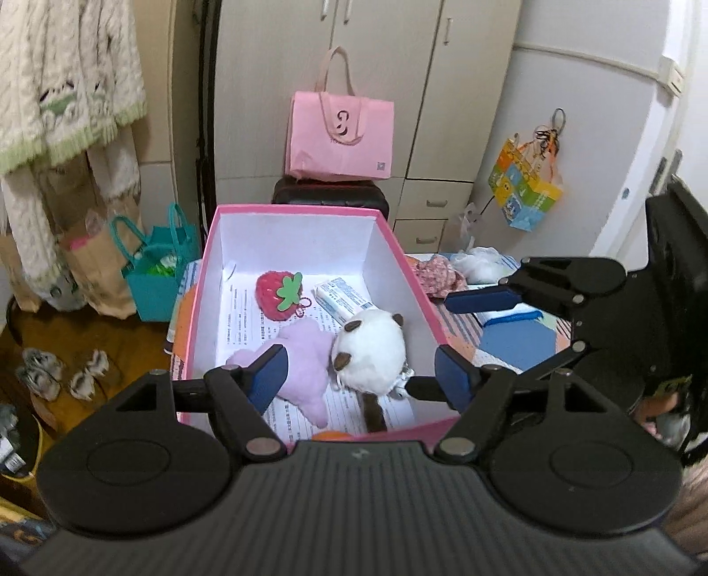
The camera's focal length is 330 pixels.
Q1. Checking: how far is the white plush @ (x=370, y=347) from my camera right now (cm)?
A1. 30.3

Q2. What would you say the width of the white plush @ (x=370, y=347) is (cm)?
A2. 7.1

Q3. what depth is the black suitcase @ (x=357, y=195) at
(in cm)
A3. 100.8

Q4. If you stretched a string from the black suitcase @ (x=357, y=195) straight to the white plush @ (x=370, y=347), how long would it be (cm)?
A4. 77.1

